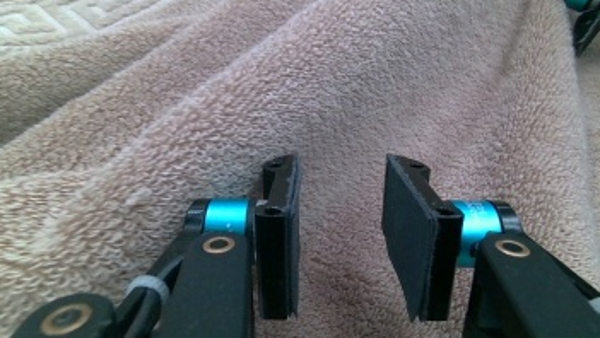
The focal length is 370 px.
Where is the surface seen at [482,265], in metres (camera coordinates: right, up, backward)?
(0.035, -0.018, -0.069)

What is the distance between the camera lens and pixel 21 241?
0.09 metres

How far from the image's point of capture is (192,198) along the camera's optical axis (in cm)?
9.4

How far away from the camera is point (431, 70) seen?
164 mm

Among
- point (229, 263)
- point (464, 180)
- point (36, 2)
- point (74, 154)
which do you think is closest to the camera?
point (229, 263)

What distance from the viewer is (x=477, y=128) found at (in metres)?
0.16

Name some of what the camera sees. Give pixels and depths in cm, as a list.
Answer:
- towel (371, 67): 13.9 cm

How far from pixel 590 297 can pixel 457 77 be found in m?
0.13

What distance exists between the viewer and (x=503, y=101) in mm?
165

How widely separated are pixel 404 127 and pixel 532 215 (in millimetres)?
59

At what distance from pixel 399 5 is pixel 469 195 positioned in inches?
3.12

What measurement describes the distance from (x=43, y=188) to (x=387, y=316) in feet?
0.34

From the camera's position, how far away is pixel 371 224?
4.87 inches

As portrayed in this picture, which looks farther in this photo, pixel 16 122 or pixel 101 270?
pixel 16 122

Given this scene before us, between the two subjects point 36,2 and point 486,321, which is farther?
point 36,2

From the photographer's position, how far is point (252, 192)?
0.10 metres

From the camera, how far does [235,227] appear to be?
0.271ft

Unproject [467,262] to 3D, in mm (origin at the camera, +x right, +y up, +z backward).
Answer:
(36, -20, -78)
